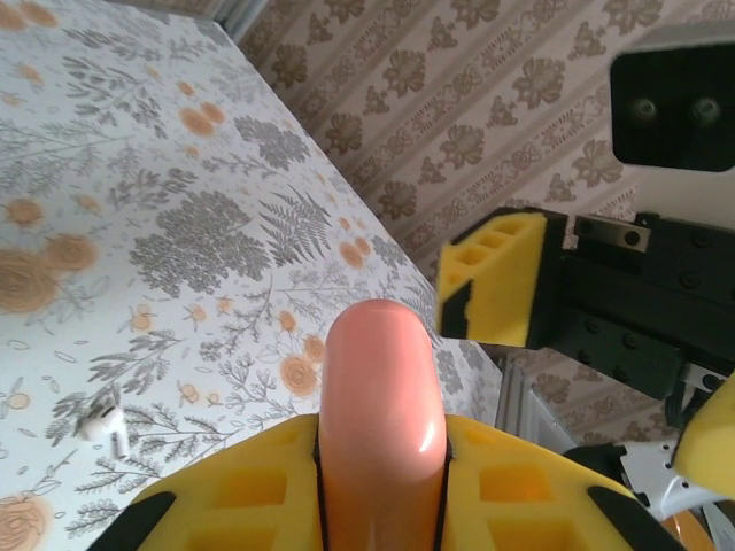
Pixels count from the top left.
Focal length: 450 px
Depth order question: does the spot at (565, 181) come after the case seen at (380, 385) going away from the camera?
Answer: Yes
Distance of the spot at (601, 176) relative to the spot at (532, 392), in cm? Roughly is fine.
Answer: 37 cm
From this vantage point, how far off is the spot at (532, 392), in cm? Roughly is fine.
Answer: 76 cm
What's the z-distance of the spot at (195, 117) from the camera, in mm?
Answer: 502 mm
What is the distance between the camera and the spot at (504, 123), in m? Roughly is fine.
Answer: 0.65 m
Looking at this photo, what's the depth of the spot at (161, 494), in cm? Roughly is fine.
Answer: 7 cm
